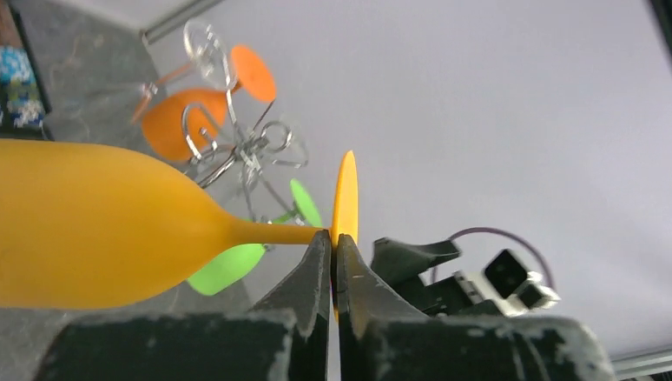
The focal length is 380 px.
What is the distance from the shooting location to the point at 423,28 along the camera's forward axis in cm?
74.5

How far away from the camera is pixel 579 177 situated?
69.4 cm

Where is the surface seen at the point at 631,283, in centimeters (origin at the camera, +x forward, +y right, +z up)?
(68.6, 55.5, -17.4)

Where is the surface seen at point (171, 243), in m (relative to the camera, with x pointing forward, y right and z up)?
(0.159, -0.069, -0.023)

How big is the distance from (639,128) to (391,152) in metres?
0.448

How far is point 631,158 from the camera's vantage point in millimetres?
667

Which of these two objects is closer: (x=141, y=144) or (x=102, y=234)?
(x=102, y=234)

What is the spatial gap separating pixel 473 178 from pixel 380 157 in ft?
0.631

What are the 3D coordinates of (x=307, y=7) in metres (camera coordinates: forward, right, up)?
(0.800, -0.060, 0.388)

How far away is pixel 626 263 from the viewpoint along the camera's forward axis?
2.250ft

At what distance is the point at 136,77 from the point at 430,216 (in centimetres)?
67.2

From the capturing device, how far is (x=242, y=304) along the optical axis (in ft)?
2.729

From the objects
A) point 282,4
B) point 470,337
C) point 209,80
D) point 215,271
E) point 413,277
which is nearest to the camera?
point 470,337

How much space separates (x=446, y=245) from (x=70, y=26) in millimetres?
737

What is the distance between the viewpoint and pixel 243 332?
33 millimetres

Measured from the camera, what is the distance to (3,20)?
489mm

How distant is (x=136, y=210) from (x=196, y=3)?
839 millimetres

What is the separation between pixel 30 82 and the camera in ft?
1.597

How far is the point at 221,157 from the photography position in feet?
1.545

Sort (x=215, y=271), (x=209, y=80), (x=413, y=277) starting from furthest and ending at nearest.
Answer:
(x=215, y=271) > (x=413, y=277) > (x=209, y=80)

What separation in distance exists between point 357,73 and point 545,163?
16.26 inches

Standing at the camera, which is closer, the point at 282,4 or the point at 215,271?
the point at 215,271

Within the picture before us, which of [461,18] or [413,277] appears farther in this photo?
[461,18]
